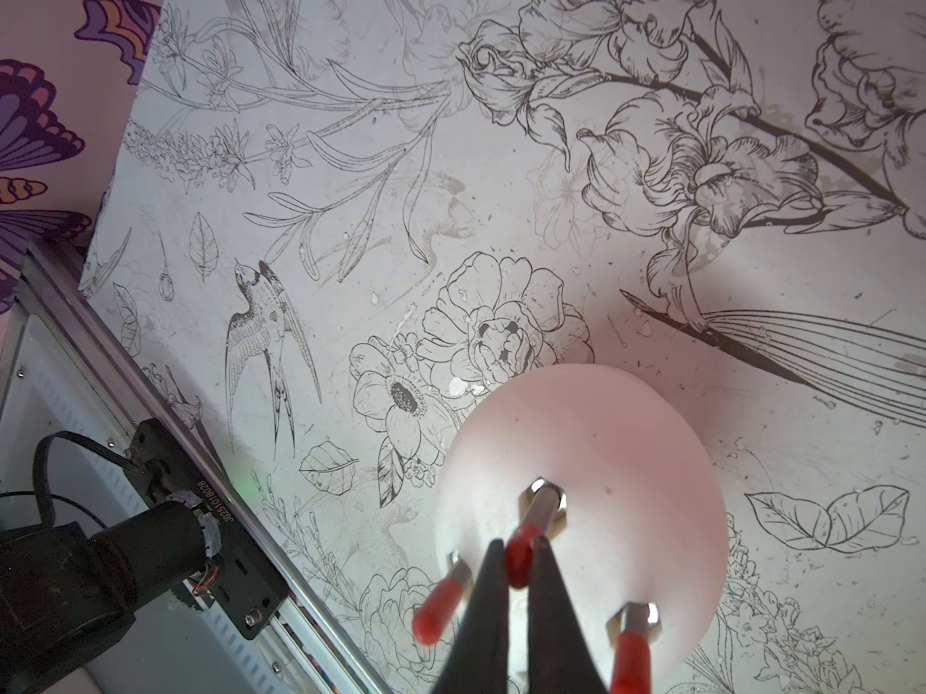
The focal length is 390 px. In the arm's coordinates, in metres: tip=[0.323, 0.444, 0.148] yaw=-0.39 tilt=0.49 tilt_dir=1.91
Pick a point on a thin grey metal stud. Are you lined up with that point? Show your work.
Thin grey metal stud: pixel (543, 508)
Spot straight below the gripper: (518, 562)
Error right in the picture ~ 0.001 m
Error up in the picture ~ 0.004 m
Picture right, in the arm's axes = (cos(yaw), sin(yaw)) = (cos(-0.39), sin(-0.39)) = (0.925, -0.380)
Picture up, in the arm's axes = (-sin(yaw), cos(yaw)) = (0.380, 0.925)
Move = error right * picture right + error up * picture up = 0.001 * (0.925, -0.380) + 0.004 * (0.380, 0.925) = (0.002, 0.003) m
Goal = tip + move = (0.323, 0.444) + (0.002, 0.003) = (0.325, 0.447) m
Distance to move = sqrt(0.002**2 + 0.003**2) = 0.004 m
Lined up (within 0.02 m)? 0.004 < 0.02, so yes
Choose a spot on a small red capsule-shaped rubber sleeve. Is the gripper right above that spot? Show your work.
Small red capsule-shaped rubber sleeve: pixel (517, 543)
Spot straight below the gripper: (518, 562)
Error right in the picture ~ 0.000 m
Error up in the picture ~ 0.004 m
Picture right, in the arm's axes = (cos(yaw), sin(yaw)) = (cos(-0.39), sin(-0.39)) = (0.925, -0.380)
Picture up, in the arm's axes = (-sin(yaw), cos(yaw)) = (0.380, 0.925)
Move = error right * picture right + error up * picture up = 0.000 * (0.925, -0.380) + 0.004 * (0.380, 0.925) = (0.002, 0.004) m
Goal = tip + move = (0.323, 0.444) + (0.002, 0.004) = (0.325, 0.448) m
Distance to move = sqrt(0.002**2 + 0.004**2) = 0.004 m
Lined up (within 0.02 m)? 0.004 < 0.02, so yes
